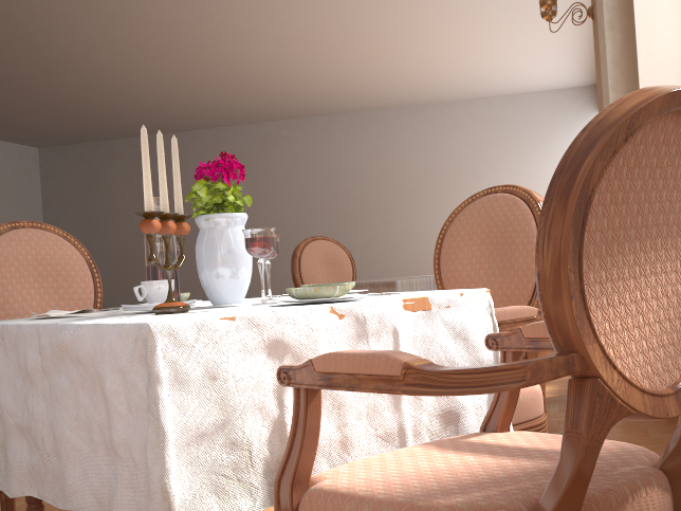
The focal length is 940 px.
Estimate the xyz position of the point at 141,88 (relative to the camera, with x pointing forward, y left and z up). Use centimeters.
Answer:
(1563, 333, 278)

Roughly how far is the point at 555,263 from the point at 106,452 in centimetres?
77

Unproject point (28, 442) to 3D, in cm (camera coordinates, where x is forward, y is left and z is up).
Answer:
(163, 55, -33)

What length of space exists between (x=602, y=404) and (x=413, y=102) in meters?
18.1

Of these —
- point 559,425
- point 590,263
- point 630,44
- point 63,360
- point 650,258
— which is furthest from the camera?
point 630,44

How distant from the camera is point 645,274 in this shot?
1.20 metres

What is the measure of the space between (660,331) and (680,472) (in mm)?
235

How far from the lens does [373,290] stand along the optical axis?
3.92 m

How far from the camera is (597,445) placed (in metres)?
1.11

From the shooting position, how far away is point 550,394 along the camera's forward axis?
500cm

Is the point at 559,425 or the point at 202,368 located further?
the point at 559,425

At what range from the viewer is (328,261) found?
5069mm

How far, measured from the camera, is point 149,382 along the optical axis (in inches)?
51.9

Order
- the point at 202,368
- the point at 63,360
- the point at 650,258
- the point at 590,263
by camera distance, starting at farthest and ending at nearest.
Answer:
the point at 63,360 > the point at 202,368 > the point at 650,258 > the point at 590,263

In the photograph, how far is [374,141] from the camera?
1944cm

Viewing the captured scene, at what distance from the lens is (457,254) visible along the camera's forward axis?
2.53 meters

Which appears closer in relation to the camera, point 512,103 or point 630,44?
point 630,44

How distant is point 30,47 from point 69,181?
349 inches

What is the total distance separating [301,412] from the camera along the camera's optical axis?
1.31 metres

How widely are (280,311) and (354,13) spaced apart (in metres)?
11.0

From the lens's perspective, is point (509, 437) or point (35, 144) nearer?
point (509, 437)

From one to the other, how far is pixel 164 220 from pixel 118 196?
777 inches

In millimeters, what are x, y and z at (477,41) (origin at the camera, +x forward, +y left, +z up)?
(14111, -2041, 3186)
